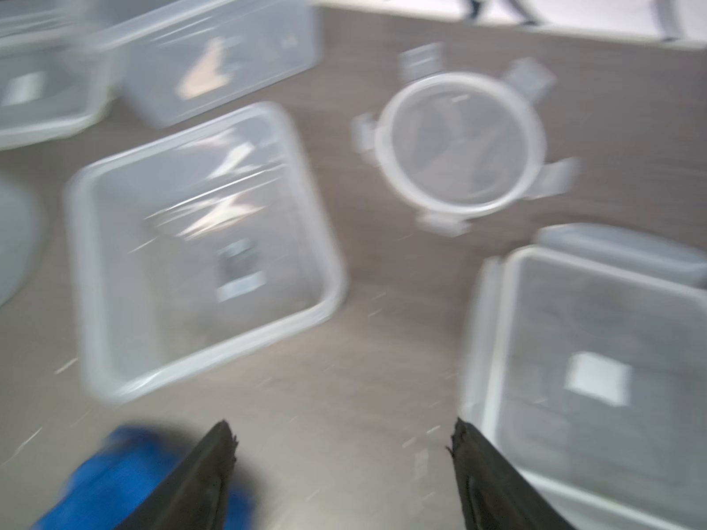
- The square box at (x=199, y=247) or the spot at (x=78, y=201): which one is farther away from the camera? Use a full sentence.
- Between the spot at (x=78, y=201) and the square box at (x=199, y=247), the one that lies farther from the camera is the square box at (x=199, y=247).
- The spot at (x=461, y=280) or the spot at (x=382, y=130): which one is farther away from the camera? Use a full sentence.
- Between the spot at (x=382, y=130) and the spot at (x=461, y=280), the one that lies farther from the camera is the spot at (x=382, y=130).
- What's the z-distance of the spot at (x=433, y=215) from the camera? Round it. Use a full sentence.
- The camera is separated from the spot at (x=433, y=215) by 28 cm.
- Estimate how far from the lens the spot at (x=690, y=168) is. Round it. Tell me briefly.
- The spot at (x=690, y=168) is at a depth of 28 cm.
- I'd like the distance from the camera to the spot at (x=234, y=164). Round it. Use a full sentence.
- From the viewpoint of this photo, the spot at (x=234, y=164) is 29 cm away.
